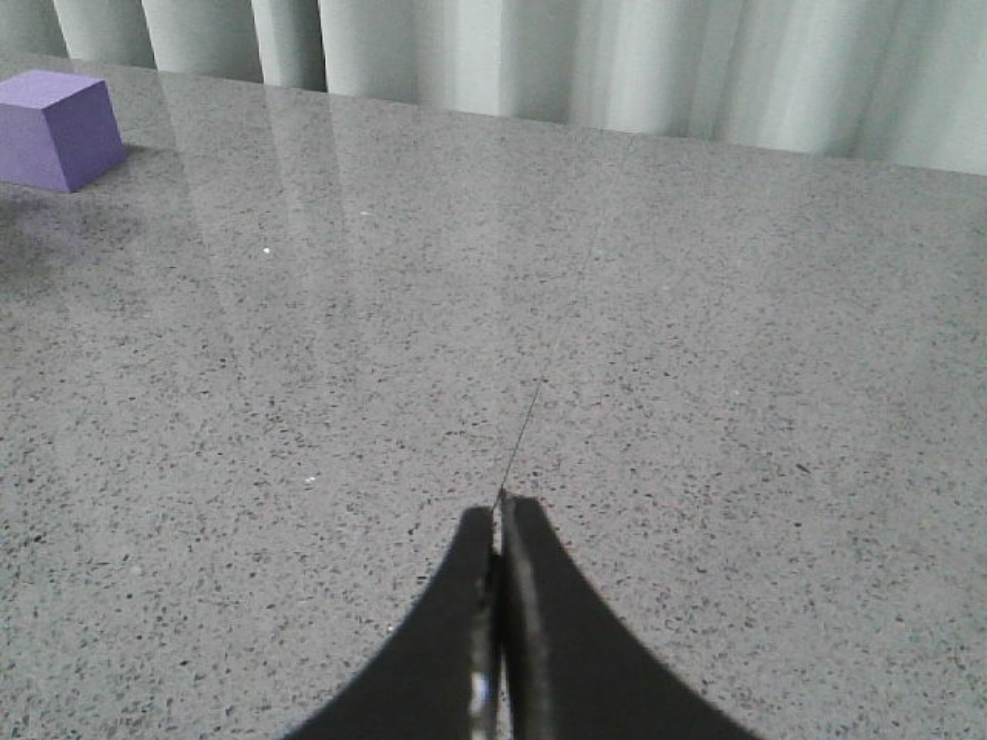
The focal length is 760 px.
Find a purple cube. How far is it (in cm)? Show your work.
Location: (59, 134)
Opposite edges: (62, 73), (62, 190)
Span in the image = 190 - 73 = 117 px
Actual span: about 8.3 cm
Distance = focal length * actual span / span in the image = 760 * 8.3 / 117 = 53.9 cm
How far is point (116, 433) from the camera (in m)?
0.34
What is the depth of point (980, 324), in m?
0.43
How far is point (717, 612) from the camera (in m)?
0.28
